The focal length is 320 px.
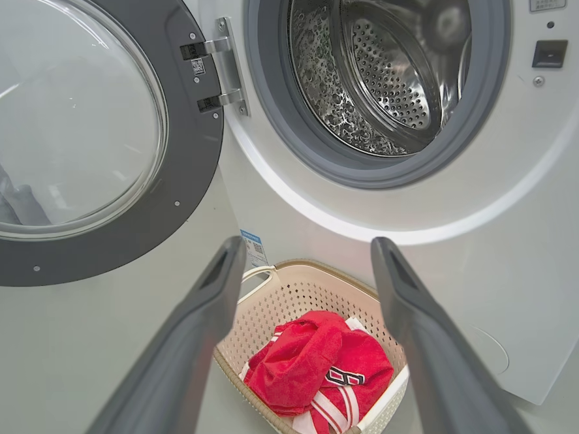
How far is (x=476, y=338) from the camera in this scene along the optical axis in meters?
0.419

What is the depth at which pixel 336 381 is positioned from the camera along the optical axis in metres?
0.456

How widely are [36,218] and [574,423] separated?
763 mm

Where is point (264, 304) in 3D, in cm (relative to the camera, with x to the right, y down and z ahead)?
(-4.8, 16.1, 58.2)

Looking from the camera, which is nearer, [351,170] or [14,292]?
[351,170]

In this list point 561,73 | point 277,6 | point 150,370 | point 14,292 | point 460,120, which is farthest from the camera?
point 14,292

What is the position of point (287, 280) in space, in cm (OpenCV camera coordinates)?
(-0.6, 11.8, 59.6)

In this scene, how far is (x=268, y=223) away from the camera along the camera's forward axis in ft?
2.053

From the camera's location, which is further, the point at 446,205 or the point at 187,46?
the point at 187,46

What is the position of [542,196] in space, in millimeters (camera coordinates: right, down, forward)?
(235, -20, 290)

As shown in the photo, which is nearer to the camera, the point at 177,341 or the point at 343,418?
the point at 177,341

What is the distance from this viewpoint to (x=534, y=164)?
29.2 centimetres

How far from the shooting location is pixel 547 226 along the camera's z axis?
0.978 ft

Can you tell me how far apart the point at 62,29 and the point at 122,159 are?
0.150m

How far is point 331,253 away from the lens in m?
0.542

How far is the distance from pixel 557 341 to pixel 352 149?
1.203ft

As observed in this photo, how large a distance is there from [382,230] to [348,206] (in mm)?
64

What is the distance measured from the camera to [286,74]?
503 millimetres

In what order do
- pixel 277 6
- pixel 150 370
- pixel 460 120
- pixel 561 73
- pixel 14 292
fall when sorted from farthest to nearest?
1. pixel 14 292
2. pixel 277 6
3. pixel 460 120
4. pixel 561 73
5. pixel 150 370

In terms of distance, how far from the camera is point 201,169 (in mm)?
522

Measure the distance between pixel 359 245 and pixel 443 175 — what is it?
0.535 feet

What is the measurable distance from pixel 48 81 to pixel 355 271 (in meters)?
0.471

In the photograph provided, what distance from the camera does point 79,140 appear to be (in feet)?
1.269
